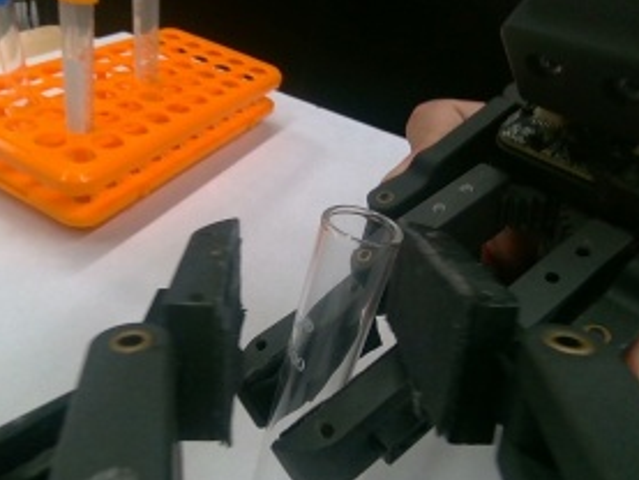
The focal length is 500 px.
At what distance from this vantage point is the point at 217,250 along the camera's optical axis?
0.094 meters

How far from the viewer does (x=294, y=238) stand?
1.090 ft

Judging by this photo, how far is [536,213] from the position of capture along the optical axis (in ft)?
0.488

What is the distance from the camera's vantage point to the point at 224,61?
16.59 inches

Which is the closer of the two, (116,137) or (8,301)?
(8,301)

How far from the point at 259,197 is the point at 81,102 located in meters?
0.136

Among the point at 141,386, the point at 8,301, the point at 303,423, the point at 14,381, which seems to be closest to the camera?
the point at 141,386

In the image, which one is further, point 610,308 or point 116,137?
point 116,137

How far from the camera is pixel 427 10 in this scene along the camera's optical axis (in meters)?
0.925

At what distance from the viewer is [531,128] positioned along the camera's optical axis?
0.495ft

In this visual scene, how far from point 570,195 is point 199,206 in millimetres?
244

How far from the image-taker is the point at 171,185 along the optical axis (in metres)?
0.345

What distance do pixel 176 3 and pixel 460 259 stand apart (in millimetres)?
1335

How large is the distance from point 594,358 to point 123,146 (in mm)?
268

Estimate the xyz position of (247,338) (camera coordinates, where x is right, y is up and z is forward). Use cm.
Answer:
(-3.8, -5.1, 25.6)

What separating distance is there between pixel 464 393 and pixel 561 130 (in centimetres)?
9.8

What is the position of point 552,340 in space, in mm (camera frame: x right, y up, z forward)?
(32, -14, 72)

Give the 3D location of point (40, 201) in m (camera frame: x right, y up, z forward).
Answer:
(-0.159, 0.022, 0.269)

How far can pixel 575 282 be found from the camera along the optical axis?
0.374 feet

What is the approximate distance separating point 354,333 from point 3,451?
6.8 centimetres

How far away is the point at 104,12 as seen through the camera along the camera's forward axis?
4.240 ft

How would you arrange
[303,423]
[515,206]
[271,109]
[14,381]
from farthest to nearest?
[271,109]
[14,381]
[515,206]
[303,423]

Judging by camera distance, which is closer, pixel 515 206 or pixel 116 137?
pixel 515 206
